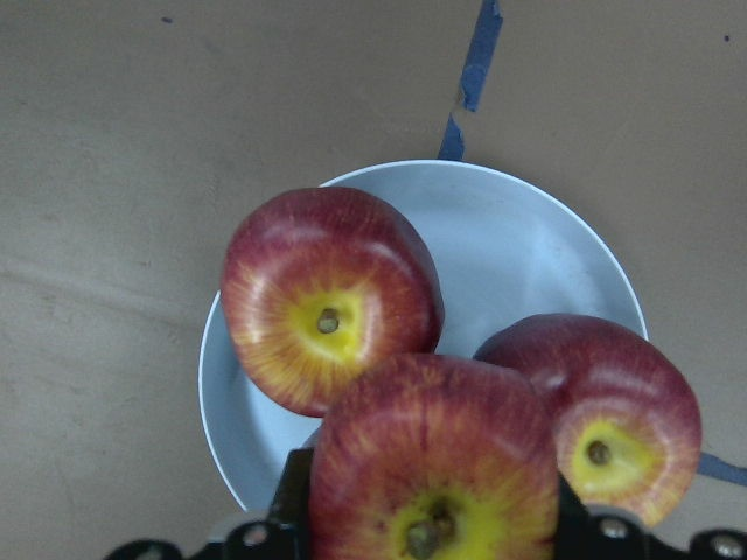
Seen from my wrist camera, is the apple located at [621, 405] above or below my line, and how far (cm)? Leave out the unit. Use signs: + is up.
1.8

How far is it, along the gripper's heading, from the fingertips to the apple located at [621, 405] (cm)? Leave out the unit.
1.2

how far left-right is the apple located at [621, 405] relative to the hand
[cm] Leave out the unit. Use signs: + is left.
-6.5

